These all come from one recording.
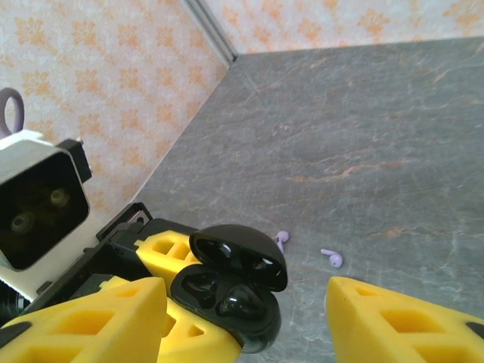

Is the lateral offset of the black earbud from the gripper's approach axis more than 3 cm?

no

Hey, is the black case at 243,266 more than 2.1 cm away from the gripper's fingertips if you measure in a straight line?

yes

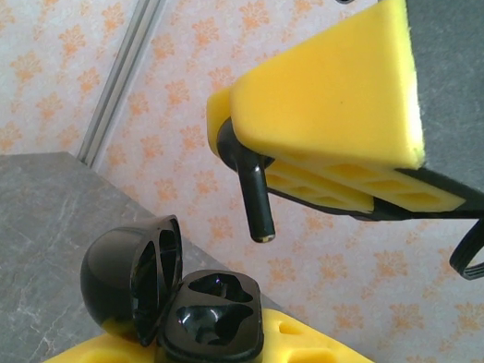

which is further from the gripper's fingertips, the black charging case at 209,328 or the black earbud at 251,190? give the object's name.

the black earbud

